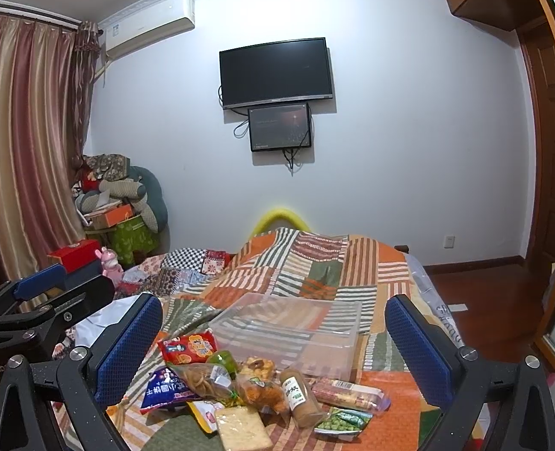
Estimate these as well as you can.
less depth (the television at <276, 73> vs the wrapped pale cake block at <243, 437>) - The wrapped pale cake block
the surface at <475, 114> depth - 4.6 feet
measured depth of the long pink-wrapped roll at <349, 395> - 1.0 feet
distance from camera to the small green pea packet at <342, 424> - 0.8 feet
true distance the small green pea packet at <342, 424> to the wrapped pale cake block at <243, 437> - 0.4 feet
